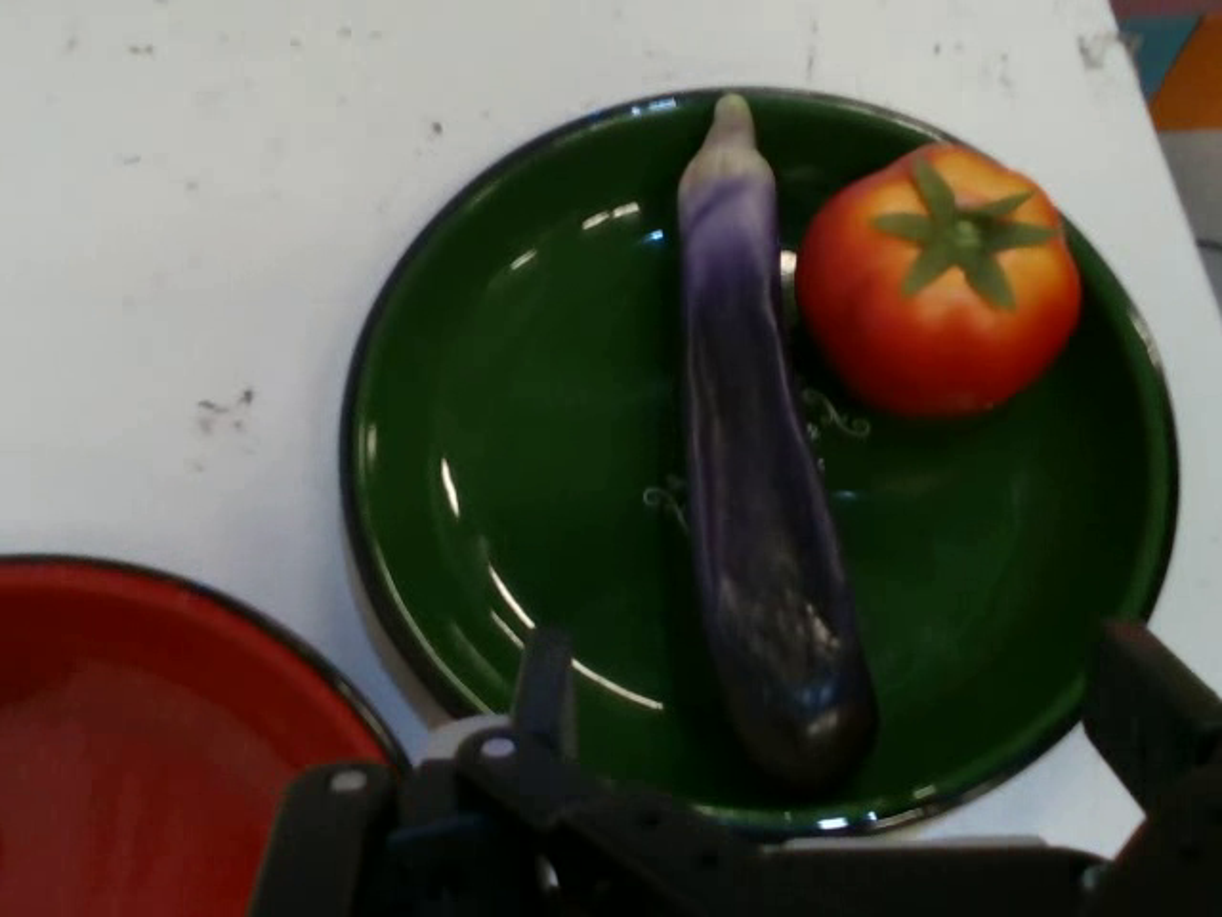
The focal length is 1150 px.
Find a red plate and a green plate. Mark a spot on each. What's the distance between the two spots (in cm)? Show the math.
Red plate: pixel (163, 711), depth ≈ 30.5 cm
Green plate: pixel (510, 449), depth ≈ 34.4 cm
Offset across the image ≈ 11.1 cm
Depth offset = 34.4 − 30.5 = 3.9 cm
Distance = √(offset across the image² + depth offset²) = √(11.1² + 3.9²) = 11.8 cm
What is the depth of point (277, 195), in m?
0.39
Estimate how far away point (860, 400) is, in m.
0.35
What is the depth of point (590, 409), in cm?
35.0
